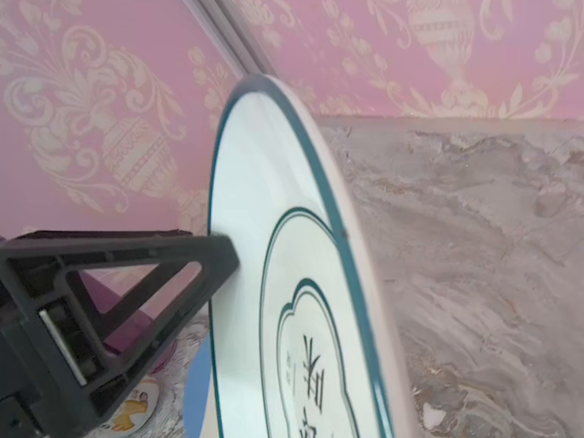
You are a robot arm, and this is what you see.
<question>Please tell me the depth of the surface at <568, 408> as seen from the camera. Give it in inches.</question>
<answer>around 11.2 inches</answer>
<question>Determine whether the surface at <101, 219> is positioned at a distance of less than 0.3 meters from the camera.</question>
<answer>no</answer>
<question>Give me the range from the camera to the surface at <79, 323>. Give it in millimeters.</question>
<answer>around 190 millimeters</answer>
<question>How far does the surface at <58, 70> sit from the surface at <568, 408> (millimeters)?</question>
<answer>around 607 millimeters</answer>
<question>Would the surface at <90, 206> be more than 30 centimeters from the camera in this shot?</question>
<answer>yes</answer>
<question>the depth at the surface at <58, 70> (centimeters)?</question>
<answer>around 60.0 centimeters</answer>
